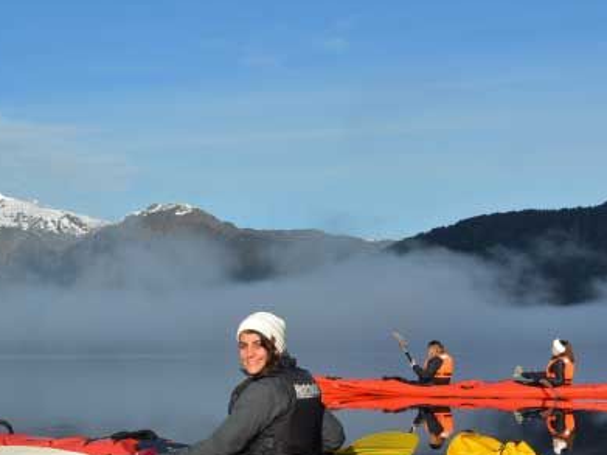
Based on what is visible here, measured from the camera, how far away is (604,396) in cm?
3630

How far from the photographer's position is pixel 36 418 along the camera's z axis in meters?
30.4

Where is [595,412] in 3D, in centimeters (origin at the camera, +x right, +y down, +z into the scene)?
(953, 607, 3601)

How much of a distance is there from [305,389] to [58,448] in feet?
13.6

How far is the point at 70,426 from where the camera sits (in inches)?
1073

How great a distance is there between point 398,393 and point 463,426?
7.66 m

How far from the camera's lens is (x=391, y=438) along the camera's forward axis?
47.5ft

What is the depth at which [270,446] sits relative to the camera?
1269cm

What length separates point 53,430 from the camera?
2578 centimetres

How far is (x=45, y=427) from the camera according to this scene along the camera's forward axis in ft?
88.2

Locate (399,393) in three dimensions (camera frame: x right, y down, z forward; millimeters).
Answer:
(3302, 5736, 37663)

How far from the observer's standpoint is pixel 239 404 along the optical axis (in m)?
12.4

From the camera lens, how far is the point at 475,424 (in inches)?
1209

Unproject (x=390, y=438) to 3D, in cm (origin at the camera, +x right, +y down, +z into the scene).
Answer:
(115, 281, 1448)
